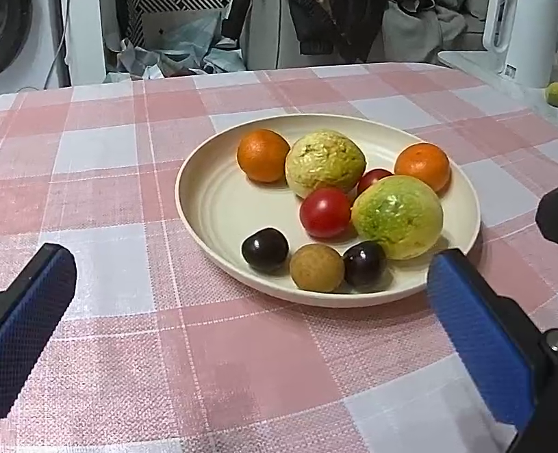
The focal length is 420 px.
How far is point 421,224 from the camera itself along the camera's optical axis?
225 millimetres

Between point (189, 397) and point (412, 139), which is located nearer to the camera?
point (189, 397)

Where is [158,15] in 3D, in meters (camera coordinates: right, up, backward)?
(-0.540, 0.926, -1.653)

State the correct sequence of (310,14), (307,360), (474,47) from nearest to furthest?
(307,360), (310,14), (474,47)

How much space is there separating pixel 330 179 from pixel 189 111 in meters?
0.211

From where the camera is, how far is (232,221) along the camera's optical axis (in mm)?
274

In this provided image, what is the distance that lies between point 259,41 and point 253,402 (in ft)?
4.335

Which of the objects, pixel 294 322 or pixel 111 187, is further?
pixel 111 187

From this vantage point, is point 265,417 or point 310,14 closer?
point 265,417

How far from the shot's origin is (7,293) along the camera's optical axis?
0.084 metres

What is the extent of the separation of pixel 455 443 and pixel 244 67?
1.637 metres

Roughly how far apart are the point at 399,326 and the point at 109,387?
0.148 meters

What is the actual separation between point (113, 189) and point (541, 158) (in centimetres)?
38.6

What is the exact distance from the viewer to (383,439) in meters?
0.167

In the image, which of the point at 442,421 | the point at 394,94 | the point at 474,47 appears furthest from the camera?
the point at 474,47

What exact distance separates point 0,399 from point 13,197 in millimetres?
264

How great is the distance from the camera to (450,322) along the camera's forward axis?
104 mm

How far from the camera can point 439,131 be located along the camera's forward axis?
38.7 cm

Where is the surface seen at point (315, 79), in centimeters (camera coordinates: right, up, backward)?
(4.6, 17.6, -48.5)

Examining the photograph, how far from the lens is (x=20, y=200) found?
280 millimetres

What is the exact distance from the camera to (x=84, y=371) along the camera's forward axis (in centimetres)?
18.4

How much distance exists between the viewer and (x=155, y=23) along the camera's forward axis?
65.82 inches

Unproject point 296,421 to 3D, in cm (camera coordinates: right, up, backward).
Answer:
(0.9, -8.9, -17.5)
